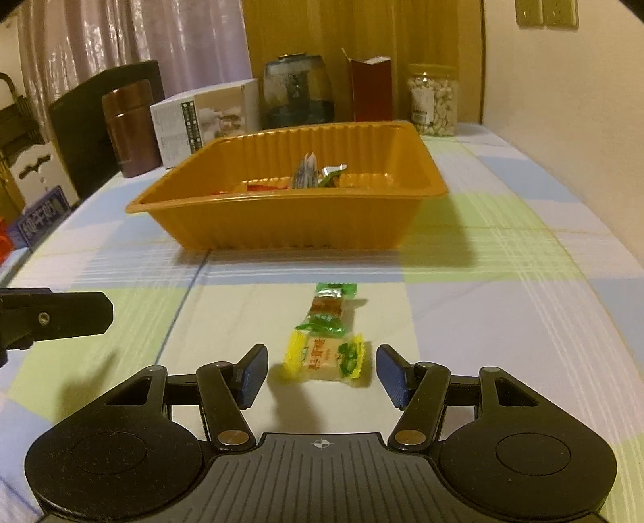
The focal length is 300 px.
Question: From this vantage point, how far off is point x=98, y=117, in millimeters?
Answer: 629 mm

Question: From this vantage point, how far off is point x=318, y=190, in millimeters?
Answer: 201 mm

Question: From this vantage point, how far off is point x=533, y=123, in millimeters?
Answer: 386 mm

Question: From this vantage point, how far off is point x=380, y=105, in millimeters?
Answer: 460 mm

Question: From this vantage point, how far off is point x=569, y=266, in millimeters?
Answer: 206 mm

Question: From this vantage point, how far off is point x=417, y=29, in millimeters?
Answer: 462 mm

